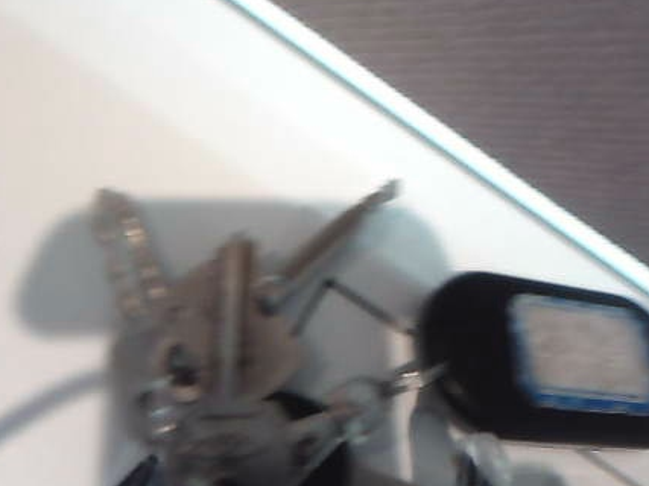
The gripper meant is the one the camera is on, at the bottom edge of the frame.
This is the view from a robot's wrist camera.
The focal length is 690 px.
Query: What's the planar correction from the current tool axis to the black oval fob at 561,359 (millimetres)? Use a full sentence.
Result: To line the gripper up with the black oval fob at 561,359 in its own frame, it should move 47 millimetres right and 27 millimetres down.
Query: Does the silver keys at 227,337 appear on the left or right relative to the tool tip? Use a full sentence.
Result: Aligning the TCP with the silver keys at 227,337 requires a shift to the left.
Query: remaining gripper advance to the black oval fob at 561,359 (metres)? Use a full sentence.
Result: The approach-axis offset between the TCP and the black oval fob at 561,359 is 0.049 metres.
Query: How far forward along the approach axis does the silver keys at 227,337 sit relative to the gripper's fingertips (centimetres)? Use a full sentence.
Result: Projected onto the approach axis, the distance from the fingertips to the silver keys at 227,337 comes to 3.9 centimetres.
